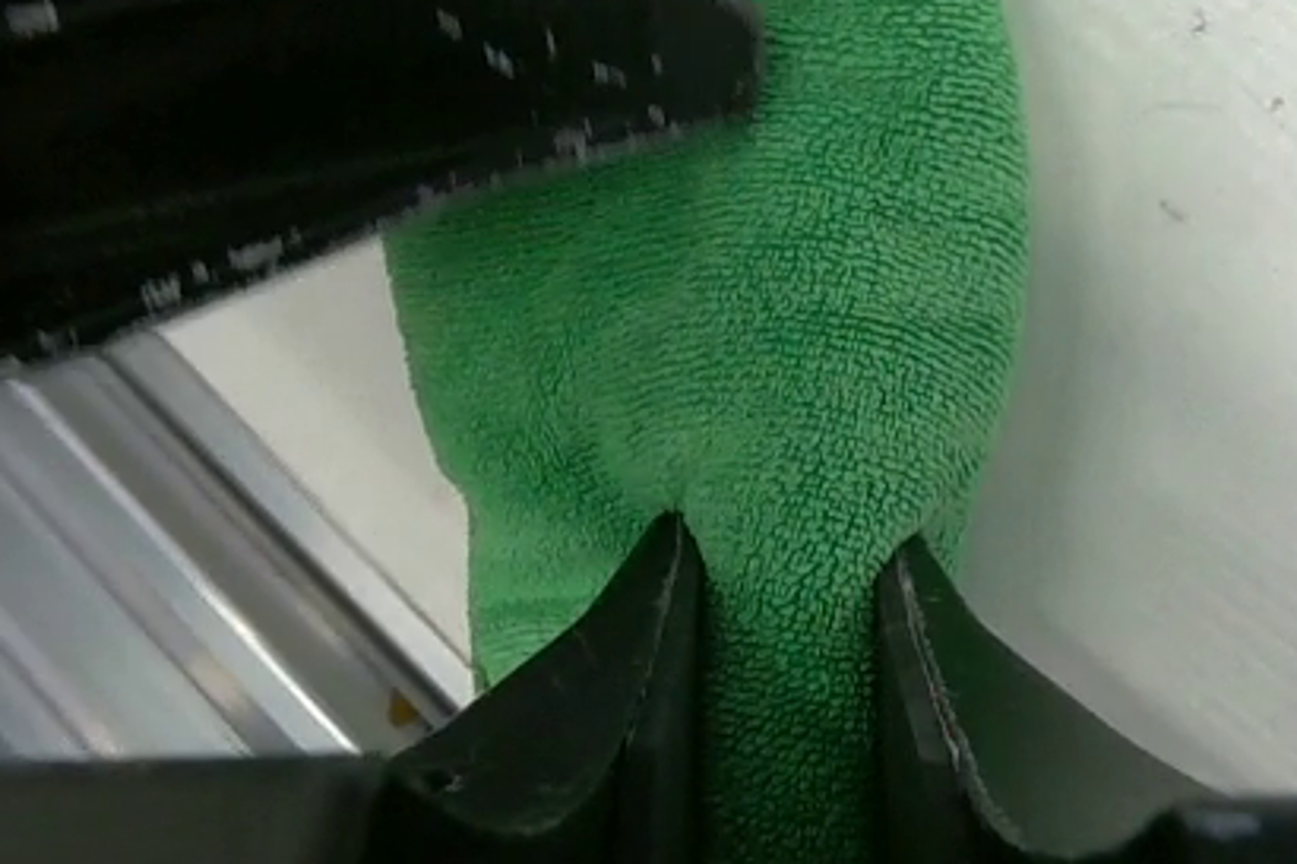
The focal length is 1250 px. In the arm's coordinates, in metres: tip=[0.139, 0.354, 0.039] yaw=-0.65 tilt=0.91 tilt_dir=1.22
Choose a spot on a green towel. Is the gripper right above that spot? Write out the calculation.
Green towel: at (748, 333)
Where the gripper would land: (867, 524)
Gap right in the picture ≈ 0.003 m
Gap up in the picture ≈ 0.025 m
Picture right, in the arm's axes = (cos(yaw), sin(yaw)) = (cos(-0.65), sin(-0.65)) = (0.796, -0.605)
Picture up, in the arm's axes = (-sin(yaw), cos(yaw)) = (0.605, 0.796)
Move = gap right * picture right + gap up * picture up = 0.003 * (0.796, -0.605) + 0.025 * (0.605, 0.796) = (0.018, 0.018) m
Target = tip + move = (0.139, 0.354) + (0.018, 0.018) = (0.157, 0.372) m
Distance to move = sqrt(0.018^2 + 0.018^2) = 0.025 m
Lined up (within 0.02 m)? 0.025 >= 0.02, so no
